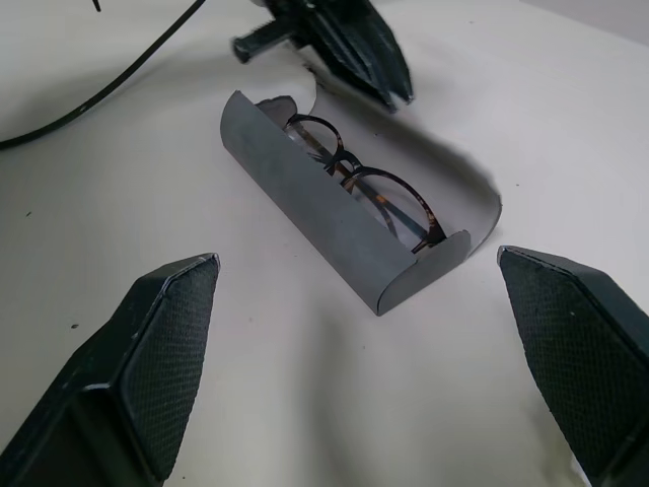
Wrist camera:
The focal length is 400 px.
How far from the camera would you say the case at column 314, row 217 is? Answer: 197 mm
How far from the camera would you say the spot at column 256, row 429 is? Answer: 142 mm
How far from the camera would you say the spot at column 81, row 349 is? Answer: 61 mm
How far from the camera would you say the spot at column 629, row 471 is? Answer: 61 mm
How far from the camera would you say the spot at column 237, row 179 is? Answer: 249 mm
